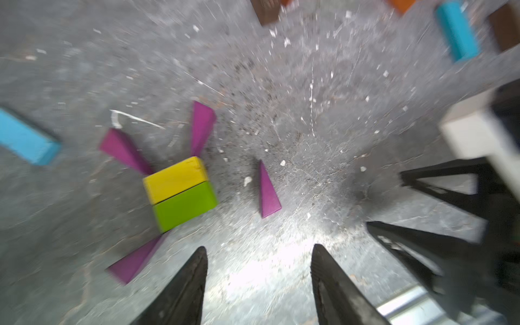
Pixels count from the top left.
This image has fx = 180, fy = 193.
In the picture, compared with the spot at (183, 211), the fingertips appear lower.
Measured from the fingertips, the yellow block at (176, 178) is 14.3 cm away.
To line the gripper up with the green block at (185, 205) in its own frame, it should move 8.1 cm left and 4.7 cm down.
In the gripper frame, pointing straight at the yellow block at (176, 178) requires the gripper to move down.
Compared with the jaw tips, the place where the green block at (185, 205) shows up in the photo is higher.
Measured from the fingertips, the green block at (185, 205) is 13.1 cm away.
